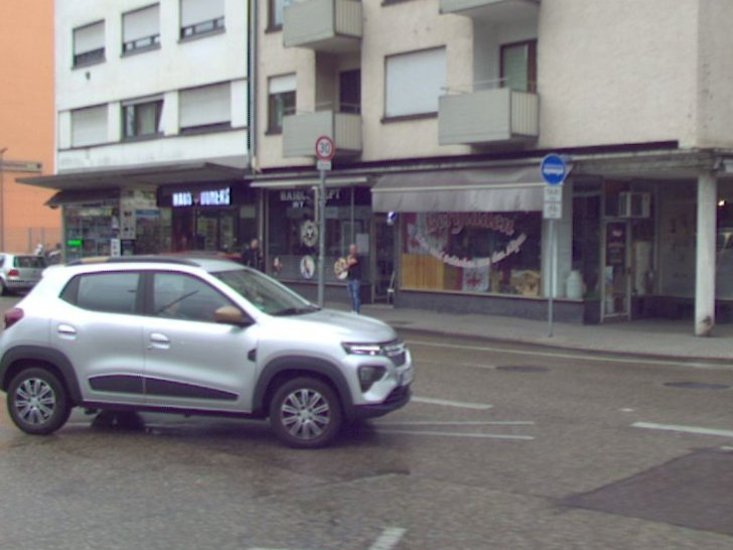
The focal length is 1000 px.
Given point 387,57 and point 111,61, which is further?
point 111,61

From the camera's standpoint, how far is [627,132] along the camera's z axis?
20.0 m

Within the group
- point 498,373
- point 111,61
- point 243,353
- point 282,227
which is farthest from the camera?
point 111,61

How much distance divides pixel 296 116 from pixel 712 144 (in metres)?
12.3

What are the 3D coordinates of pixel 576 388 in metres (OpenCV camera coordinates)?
(2.51, 1.32, 12.08)

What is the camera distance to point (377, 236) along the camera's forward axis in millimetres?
32497

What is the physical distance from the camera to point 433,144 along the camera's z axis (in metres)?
24.0

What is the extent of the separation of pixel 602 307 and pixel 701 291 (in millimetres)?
2712

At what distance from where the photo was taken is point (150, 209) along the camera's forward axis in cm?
3662

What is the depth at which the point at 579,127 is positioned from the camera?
20.9m

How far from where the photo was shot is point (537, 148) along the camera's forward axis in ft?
71.2

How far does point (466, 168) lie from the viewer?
897 inches

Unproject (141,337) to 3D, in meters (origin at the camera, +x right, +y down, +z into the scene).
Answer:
(-1.86, 0.50, 8.29)

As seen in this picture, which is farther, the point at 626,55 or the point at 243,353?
the point at 626,55

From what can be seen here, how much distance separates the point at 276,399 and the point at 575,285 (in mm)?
14677

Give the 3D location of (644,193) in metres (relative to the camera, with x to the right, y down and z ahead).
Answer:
(6.89, -1.95, 24.85)

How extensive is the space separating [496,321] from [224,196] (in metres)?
11.5

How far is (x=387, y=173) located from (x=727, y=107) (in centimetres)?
850

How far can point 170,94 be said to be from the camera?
32.7 m

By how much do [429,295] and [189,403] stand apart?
54.6ft

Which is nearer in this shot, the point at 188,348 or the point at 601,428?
the point at 188,348

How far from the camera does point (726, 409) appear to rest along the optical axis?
10.4 metres

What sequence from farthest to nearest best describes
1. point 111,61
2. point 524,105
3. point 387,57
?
point 111,61
point 387,57
point 524,105
